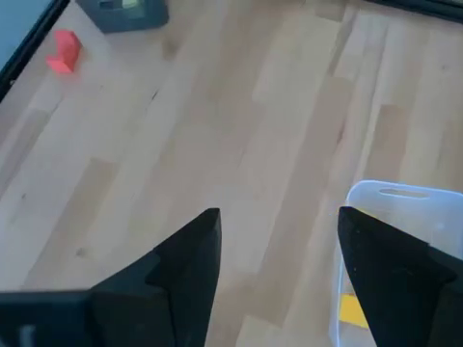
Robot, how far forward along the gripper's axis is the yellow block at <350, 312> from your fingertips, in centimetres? Roughly 19.0 centimetres
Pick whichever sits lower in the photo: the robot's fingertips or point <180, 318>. Point <180, 318>
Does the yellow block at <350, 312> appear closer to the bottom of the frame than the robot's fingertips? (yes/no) Yes
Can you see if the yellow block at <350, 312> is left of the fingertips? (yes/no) No
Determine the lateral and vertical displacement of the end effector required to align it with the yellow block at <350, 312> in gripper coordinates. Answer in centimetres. 10.5 centimetres to the right, then 22.5 centimetres down
